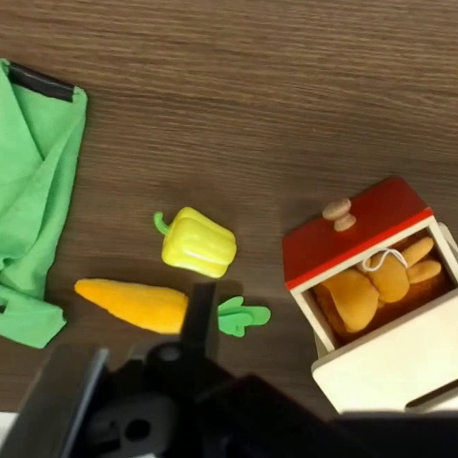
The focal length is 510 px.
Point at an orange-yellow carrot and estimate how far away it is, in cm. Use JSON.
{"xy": [133, 302], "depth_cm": 46.1}
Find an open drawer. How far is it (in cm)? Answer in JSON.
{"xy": [360, 228], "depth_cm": 38.9}
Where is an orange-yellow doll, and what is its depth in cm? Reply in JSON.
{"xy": [353, 298], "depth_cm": 38.4}
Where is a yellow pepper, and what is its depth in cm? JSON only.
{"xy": [200, 241], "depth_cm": 43.0}
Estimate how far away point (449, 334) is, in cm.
37.4
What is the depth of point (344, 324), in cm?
39.8
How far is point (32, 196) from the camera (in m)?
0.428
